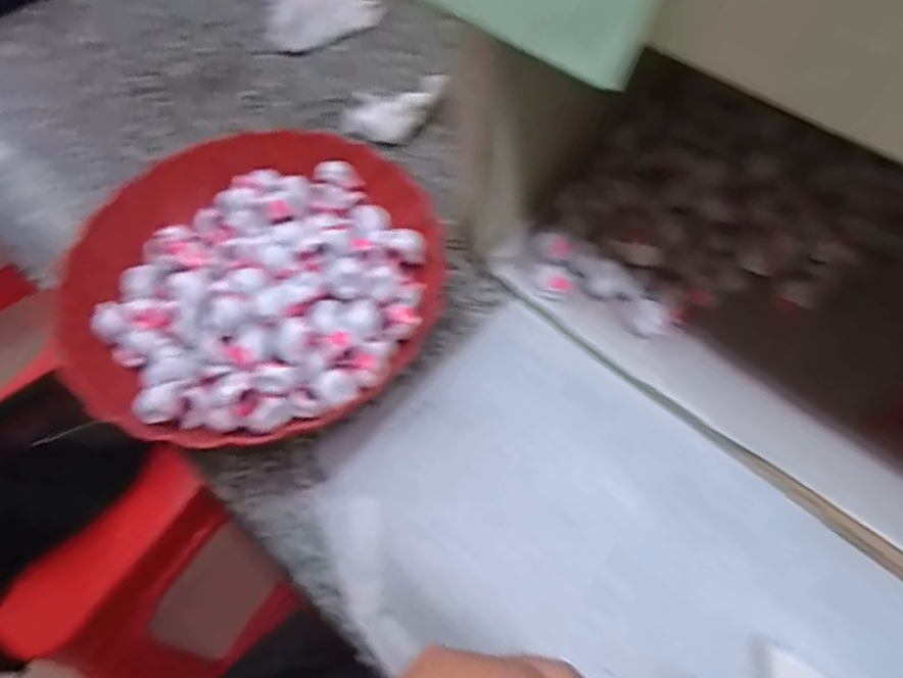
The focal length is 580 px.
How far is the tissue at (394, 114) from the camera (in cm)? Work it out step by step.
Edge pixels: (340, 118), (445, 93)
True span ~ 9.2 cm
Apparent span = sqrt((445 - 340)**2 + (118 - 93)**2) = 108 px
Distance from the camera = focal length * true span / apparent span = 580 * 9.2 / 108 = 49.4 cm
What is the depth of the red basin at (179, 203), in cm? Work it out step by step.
Edge pixels: (54, 296), (444, 296)
True span ~ 26.8 cm
Apparent span = 444 - 54 = 390 px
Distance from the camera = focal length * true span / apparent span = 580 * 26.8 / 390 = 39.9 cm
